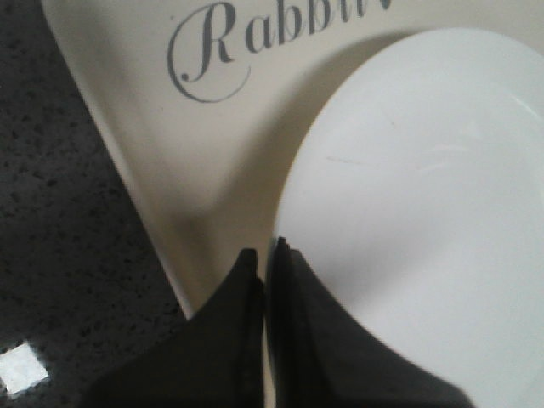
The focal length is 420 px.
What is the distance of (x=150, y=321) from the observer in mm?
139

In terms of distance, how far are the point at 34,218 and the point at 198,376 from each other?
9.4 cm

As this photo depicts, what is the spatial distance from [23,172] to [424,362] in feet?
0.554

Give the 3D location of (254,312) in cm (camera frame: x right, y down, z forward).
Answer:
(-0.4, 2.9, 9.6)

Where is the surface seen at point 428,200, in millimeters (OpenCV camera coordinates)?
(67, 6, 181)

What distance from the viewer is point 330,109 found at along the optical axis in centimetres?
15.8

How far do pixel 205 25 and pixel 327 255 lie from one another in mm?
95

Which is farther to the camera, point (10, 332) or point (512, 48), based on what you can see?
point (512, 48)

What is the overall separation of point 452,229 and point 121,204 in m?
0.138

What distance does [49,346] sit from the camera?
0.129 meters

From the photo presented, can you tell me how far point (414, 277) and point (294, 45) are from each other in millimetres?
107

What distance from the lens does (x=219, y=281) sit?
143 mm

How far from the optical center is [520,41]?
0.642 feet

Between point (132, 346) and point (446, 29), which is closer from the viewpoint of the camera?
point (132, 346)

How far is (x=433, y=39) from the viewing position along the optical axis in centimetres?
16.4

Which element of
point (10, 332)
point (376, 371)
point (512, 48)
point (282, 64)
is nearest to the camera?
point (376, 371)

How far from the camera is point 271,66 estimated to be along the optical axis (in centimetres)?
15.1

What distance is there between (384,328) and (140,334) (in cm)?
9.6

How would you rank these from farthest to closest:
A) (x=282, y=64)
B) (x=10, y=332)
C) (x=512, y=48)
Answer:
(x=512, y=48) → (x=282, y=64) → (x=10, y=332)

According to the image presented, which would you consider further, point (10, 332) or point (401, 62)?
point (401, 62)

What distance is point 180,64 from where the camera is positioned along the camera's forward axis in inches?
5.59

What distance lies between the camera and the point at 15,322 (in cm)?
12.6

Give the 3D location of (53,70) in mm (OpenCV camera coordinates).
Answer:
(-69, -36, 132)
